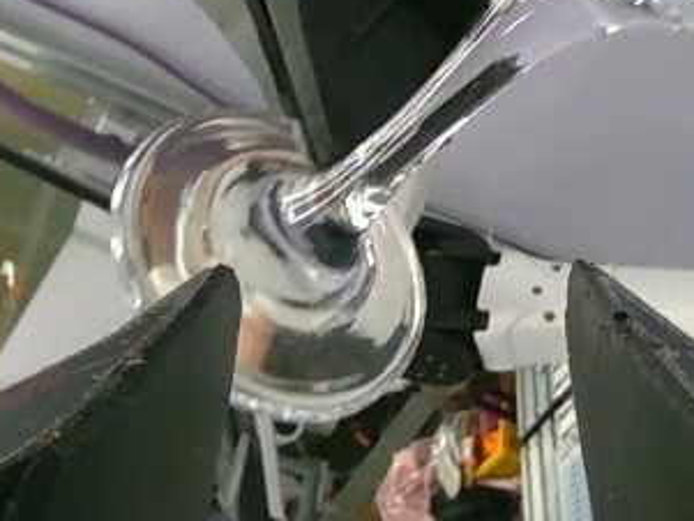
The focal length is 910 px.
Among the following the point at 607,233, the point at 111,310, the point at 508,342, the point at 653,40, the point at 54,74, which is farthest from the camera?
the point at 111,310

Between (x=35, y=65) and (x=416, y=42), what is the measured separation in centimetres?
63.3

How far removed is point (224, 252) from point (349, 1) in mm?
88

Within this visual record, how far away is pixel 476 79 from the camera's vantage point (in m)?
0.137

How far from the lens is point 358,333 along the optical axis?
17.6cm

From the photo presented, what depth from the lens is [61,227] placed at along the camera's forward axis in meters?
3.995

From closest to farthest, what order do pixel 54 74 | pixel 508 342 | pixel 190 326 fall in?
pixel 190 326 → pixel 508 342 → pixel 54 74

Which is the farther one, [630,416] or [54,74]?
[54,74]

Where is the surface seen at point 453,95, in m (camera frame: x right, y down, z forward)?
(0.017, -0.026, 0.141)

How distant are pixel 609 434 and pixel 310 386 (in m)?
0.066

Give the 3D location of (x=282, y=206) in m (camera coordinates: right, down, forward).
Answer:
(-0.012, -0.010, 0.172)

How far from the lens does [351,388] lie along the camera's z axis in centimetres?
17.3

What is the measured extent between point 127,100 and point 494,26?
70.7 cm

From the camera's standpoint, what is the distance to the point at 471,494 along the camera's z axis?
264.3cm

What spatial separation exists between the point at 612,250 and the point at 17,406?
85.4 centimetres

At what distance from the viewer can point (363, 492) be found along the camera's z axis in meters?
3.655

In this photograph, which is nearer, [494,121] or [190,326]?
[190,326]

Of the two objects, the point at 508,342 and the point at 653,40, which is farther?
the point at 653,40

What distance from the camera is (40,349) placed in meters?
3.841

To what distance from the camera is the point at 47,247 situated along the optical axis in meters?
4.004

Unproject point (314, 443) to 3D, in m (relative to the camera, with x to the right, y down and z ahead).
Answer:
(-0.127, 0.761, 3.931)

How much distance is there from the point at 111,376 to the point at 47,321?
391.8 cm

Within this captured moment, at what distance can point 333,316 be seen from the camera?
0.173 m
